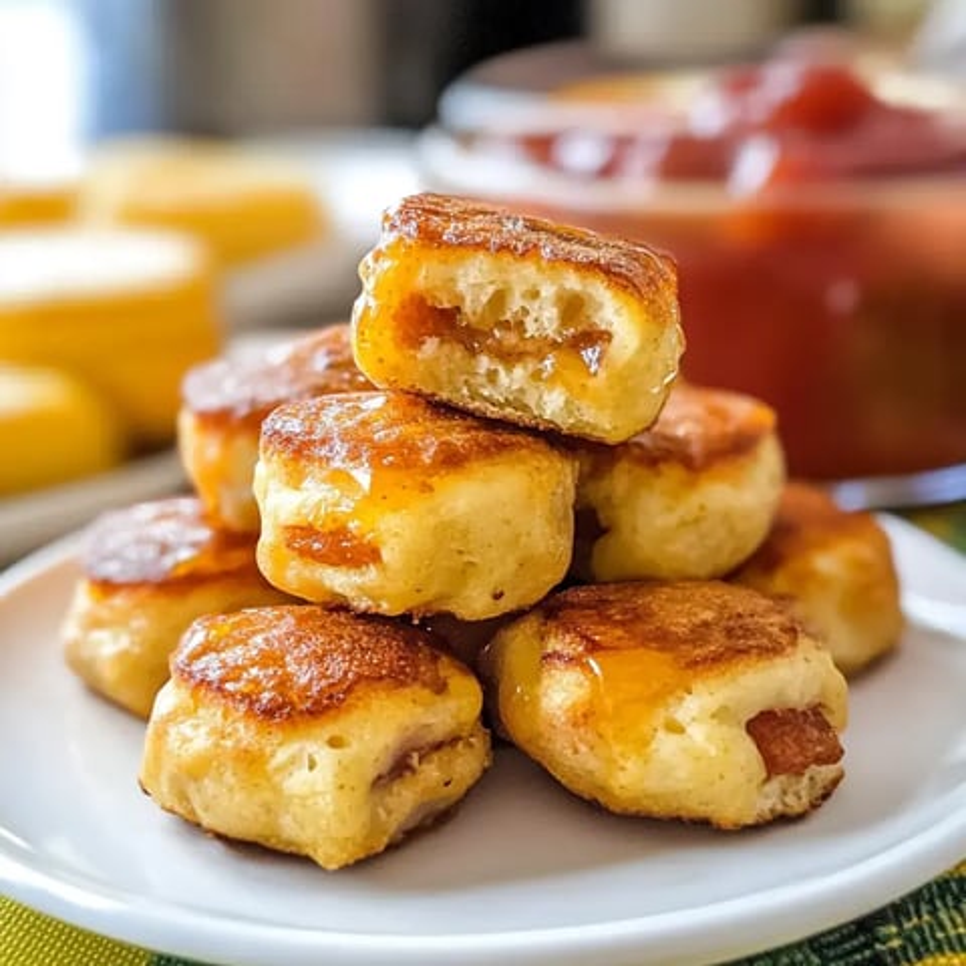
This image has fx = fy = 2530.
From the lens, the stack of fried bites @ <484, 558> is about 37 centimeters away.
Point <964, 701> is at a depth of 41 centimeters.
The camera sees the golden-brown fried snack @ <675, 703> at a depth of 36 centimeters.
